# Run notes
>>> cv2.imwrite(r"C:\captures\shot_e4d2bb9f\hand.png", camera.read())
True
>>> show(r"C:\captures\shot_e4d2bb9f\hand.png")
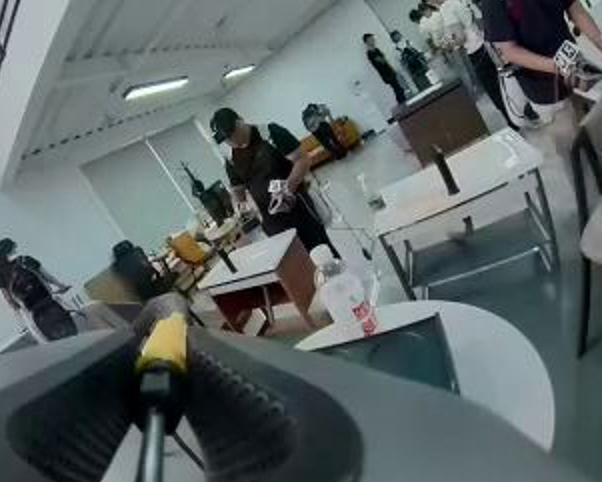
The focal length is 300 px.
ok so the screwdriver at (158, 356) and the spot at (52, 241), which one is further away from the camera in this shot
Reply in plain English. The spot at (52, 241), it's more distant.
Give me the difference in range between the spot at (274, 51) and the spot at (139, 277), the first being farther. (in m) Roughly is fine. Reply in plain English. 1.6 m, approximately.
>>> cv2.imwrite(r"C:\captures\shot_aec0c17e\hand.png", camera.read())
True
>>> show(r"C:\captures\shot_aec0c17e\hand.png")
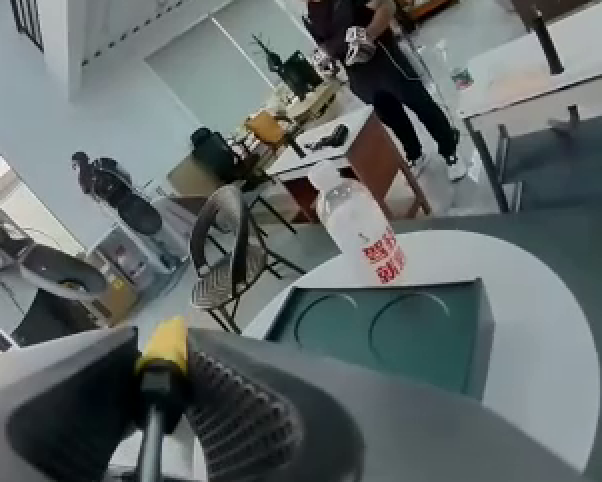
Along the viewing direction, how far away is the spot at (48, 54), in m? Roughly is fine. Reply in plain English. The camera is 2.1 m from the spot at (48, 54).
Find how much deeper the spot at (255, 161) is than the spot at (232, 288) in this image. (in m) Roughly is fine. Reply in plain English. Just about 2.8 m.
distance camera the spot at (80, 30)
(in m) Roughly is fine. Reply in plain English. The depth is 1.8 m.
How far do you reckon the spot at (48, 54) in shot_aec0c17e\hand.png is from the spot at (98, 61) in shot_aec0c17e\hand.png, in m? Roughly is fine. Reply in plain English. Just about 0.8 m.
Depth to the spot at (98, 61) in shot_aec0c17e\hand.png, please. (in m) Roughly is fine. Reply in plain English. Roughly 2.8 m.
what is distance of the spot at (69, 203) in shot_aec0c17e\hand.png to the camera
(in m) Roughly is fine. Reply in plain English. Roughly 2.9 m from the viewpoint.
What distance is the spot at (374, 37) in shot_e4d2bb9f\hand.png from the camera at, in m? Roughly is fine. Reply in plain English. Close to 4.9 m.
